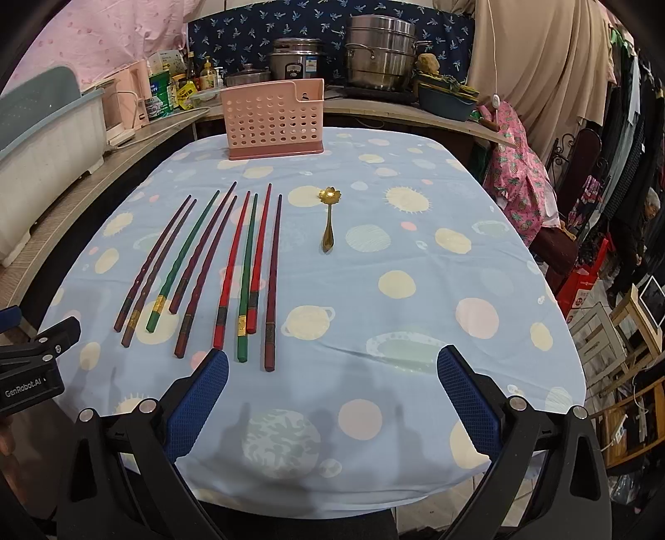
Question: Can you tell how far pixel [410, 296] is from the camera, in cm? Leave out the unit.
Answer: 22.6

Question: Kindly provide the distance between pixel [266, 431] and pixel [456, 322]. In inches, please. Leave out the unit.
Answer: 7.0

